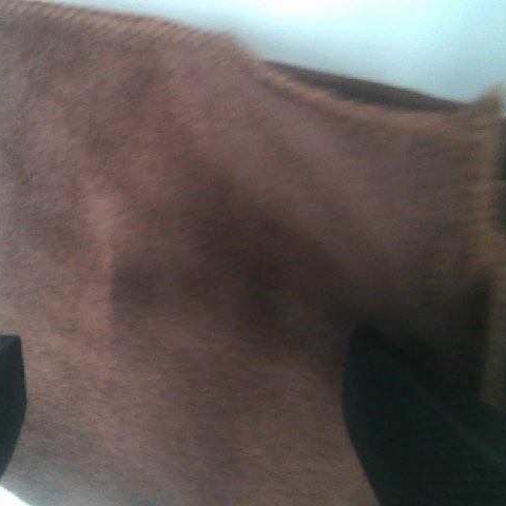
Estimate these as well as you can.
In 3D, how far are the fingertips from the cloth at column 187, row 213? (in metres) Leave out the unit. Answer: 0.039
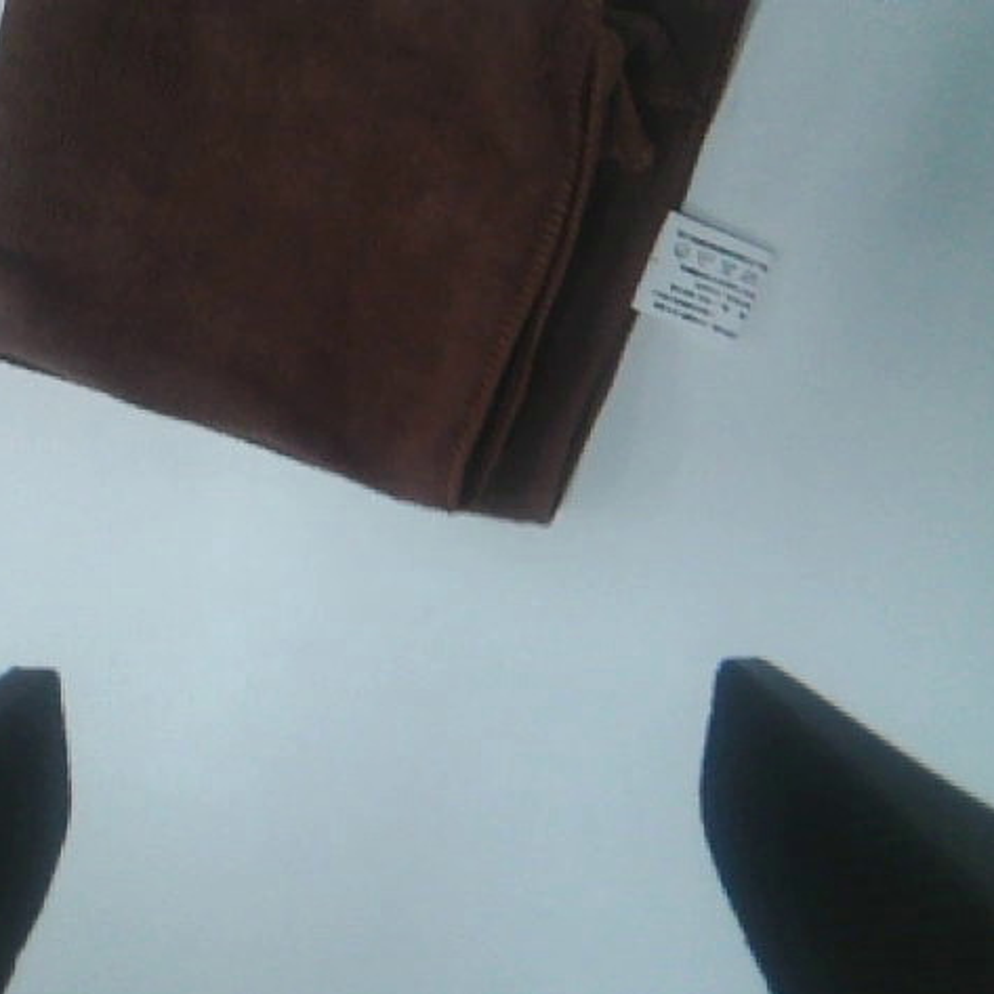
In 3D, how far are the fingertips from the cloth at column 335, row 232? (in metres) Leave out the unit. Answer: 0.169
